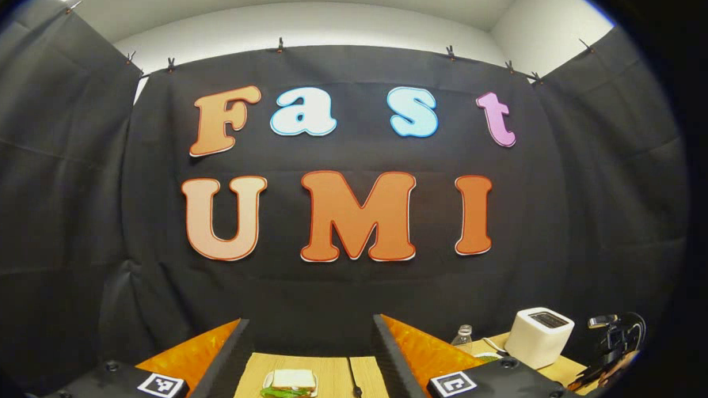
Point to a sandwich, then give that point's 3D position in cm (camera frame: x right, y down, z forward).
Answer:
(291, 384), at (-12.5, 51.9, 44.7)

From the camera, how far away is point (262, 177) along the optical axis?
0.75 meters

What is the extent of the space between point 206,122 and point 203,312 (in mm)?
796

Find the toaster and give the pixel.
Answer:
(540,335)

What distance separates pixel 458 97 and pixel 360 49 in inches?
17.71

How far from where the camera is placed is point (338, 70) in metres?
0.85

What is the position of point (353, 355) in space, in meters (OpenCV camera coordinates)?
(0.027, 0.600, 0.710)

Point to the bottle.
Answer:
(463, 337)

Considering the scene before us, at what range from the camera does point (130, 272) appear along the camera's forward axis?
598 mm

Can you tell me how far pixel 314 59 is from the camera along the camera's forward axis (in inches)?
34.03

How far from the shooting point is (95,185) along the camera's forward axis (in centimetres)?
51.6

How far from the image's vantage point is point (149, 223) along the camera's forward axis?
0.67 m

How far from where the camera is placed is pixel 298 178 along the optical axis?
2.487 feet

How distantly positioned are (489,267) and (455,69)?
0.89 m

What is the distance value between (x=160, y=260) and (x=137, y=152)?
0.49 metres

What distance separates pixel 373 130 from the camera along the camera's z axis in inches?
31.66

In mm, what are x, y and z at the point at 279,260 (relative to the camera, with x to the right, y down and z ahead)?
(-223, 215, 724)
